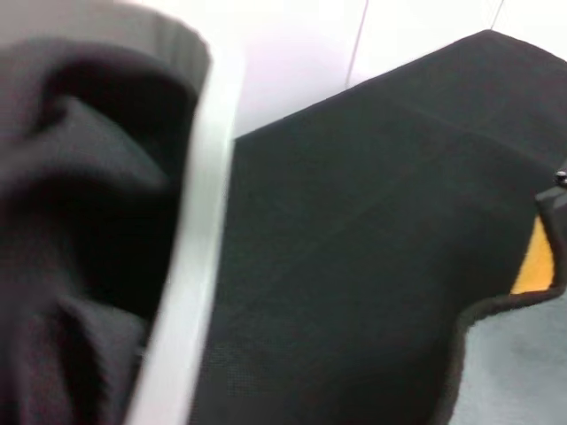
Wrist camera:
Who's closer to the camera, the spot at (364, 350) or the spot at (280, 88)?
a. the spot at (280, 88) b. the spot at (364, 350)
b.
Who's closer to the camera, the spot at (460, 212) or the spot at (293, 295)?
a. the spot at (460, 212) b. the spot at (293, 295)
b.
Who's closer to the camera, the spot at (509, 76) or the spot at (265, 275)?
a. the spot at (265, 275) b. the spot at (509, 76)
a.
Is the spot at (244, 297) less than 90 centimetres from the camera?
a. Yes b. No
a.
